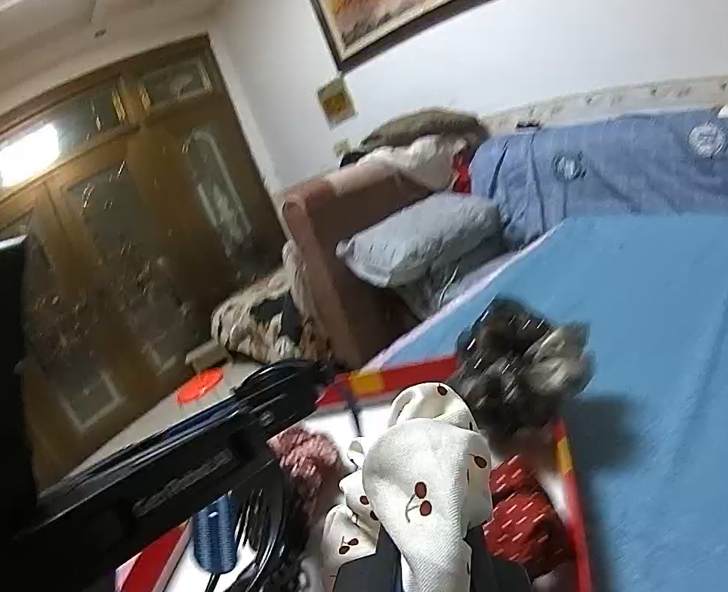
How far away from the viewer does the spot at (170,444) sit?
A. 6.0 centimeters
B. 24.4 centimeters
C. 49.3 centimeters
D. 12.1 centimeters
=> D.
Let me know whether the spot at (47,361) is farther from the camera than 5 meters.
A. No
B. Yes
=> A.
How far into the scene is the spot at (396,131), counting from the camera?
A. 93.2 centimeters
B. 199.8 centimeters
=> B.
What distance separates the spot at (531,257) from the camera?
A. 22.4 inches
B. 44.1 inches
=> A.
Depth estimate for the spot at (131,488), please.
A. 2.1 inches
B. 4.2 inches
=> B.
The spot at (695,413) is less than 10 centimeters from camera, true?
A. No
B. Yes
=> A.
